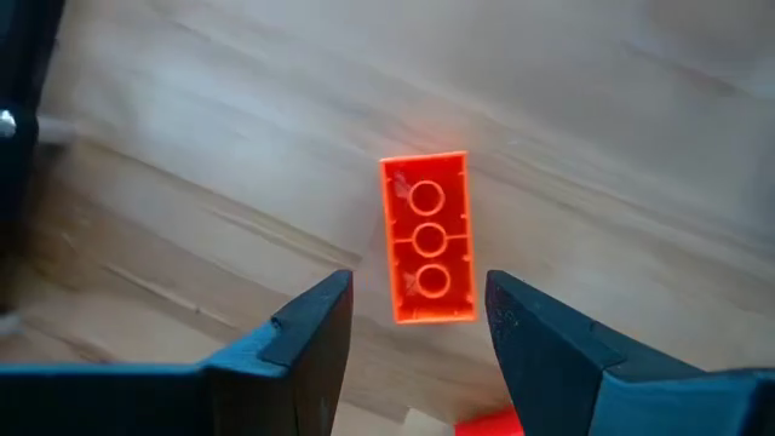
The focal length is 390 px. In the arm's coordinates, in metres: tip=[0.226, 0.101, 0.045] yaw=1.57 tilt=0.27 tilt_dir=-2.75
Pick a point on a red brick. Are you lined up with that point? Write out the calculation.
Red brick: pixel (428, 235)
Where the gripper would land: (428, 259)
Gap right in the image ~ 0.000 m
Gap up in the image ~ 0.009 m
Image right, in the arm's axes = (cos(yaw), sin(yaw)) = (cos(1.57), sin(1.57)) = (0.001, 1.000)
Image up, in the arm's axes = (-sin(yaw), cos(yaw)) = (-1.000, 0.001)
Move = gap right * image right + gap up * image up = 0.000 * (0.001, 1.000) + 0.009 * (-1.000, 0.001) = (-0.009, 0.000) m
Goal = tip + move = (0.226, 0.101) + (-0.009, 0.000) = (0.217, 0.101) m
Length of the move = sqrt((-0.009)**2 + 0.000**2) = 0.009 m
Lined up (within 0.02 m)? 0.009 < 0.02, so yes
